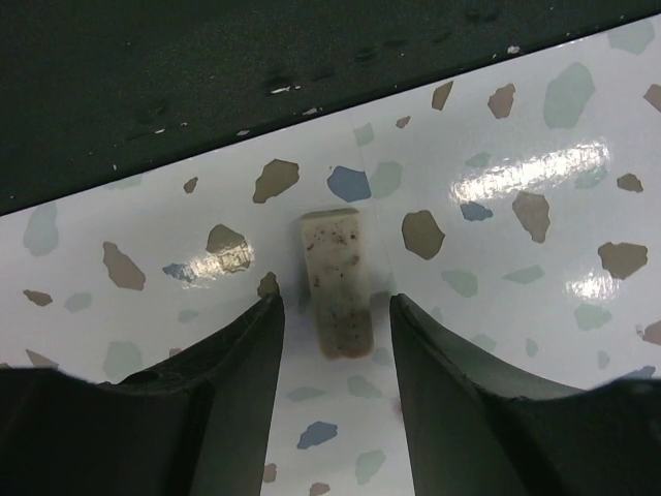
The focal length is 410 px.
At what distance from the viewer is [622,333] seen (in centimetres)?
16.1

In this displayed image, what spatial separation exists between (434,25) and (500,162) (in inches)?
1.97

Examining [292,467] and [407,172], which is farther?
[292,467]

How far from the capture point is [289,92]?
0.130 m

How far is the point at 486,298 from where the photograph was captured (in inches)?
6.14

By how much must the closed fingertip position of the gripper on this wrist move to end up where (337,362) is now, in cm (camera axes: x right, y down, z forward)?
(0.1, 2.5, 1.4)

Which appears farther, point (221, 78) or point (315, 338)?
point (315, 338)

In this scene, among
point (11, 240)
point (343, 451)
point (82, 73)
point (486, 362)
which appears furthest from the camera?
point (343, 451)

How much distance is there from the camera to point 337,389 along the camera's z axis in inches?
6.57

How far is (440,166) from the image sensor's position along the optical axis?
141 millimetres

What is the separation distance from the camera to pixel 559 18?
0.126 meters

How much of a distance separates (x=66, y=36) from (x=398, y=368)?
147mm

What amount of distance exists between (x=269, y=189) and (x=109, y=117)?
0.182ft

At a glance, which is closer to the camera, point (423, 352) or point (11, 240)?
point (423, 352)

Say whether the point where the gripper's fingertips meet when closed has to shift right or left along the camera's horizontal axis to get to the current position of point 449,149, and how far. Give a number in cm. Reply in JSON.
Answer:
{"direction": "right", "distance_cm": 4.0}

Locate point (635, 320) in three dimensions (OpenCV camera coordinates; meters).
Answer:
(0.118, 0.026, 0.160)

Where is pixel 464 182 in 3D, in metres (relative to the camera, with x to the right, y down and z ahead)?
(0.044, -0.025, 0.143)

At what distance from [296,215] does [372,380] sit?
7.4 cm

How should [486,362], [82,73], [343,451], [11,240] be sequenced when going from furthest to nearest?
[343,451] > [11,240] > [82,73] > [486,362]

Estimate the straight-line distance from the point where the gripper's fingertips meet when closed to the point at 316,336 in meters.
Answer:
0.019

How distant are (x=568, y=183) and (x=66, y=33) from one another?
0.564 feet

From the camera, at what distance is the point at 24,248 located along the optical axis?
147 millimetres

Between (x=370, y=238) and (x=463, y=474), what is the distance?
0.300 ft

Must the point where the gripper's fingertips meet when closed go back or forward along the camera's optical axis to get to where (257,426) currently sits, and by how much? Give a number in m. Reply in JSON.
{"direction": "back", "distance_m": 0.042}

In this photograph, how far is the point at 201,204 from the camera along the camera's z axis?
0.471 feet

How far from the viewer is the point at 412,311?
124 millimetres

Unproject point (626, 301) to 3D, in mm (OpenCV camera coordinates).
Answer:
(113, 18, 157)
